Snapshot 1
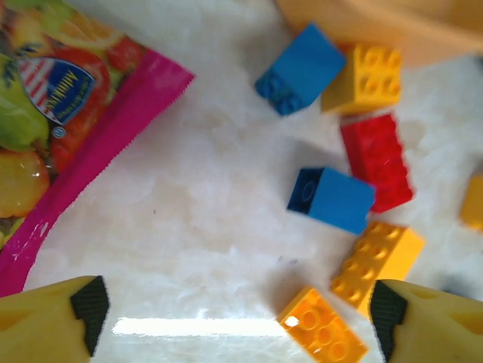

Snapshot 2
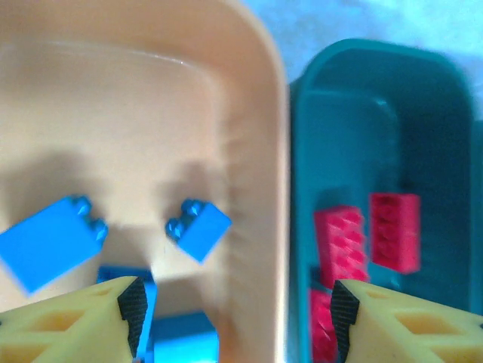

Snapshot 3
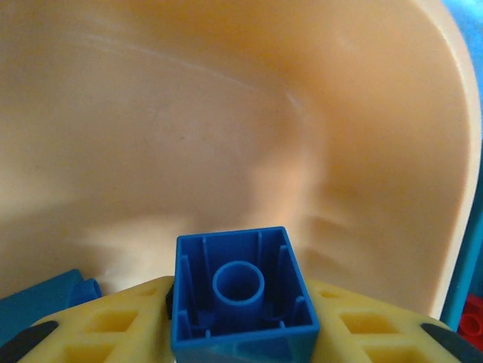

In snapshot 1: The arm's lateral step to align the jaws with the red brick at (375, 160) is 90 mm to the right.
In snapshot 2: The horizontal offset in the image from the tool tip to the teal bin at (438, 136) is 163 mm to the right.
